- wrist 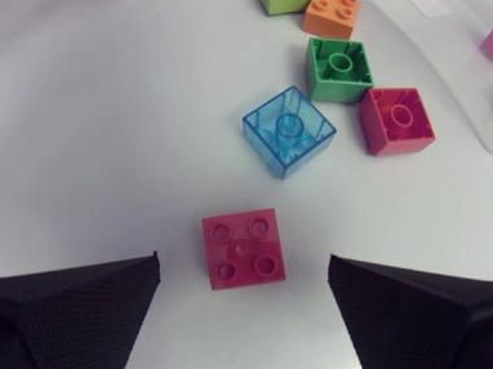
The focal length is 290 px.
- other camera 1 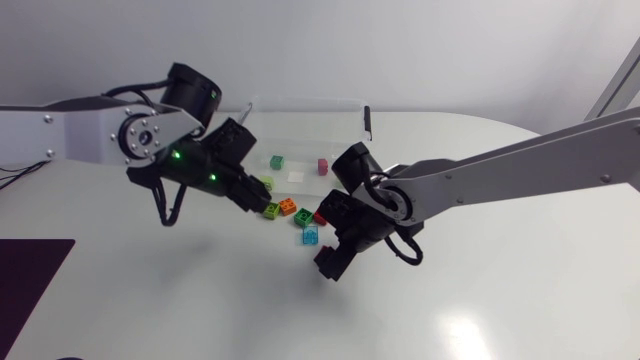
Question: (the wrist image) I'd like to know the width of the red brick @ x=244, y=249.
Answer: It measures about 32 mm.

